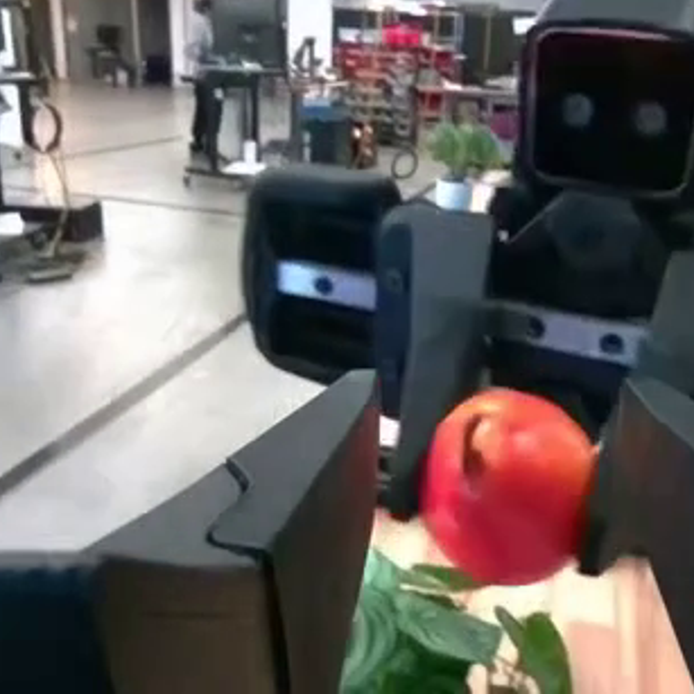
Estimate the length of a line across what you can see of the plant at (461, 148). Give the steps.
Real size ≈ 15.0 cm
Endpoints: (437, 158), (491, 136)
Size in the image = √((491 − 437)² + (158 − 136)²) = 58 px
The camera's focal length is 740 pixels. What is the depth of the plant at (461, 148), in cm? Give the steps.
Distance = focal length × real size ÷ size in the image = 740 × 15.0 ÷ 58 = 191.4 cm
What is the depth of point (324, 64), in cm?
526.3
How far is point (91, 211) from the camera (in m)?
4.250
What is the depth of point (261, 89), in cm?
539.1
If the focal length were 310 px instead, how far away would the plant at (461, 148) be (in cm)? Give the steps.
Distance = focal length × real size ÷ size in the image = 310 × 15.0 ÷ 58 = 80.2 cm
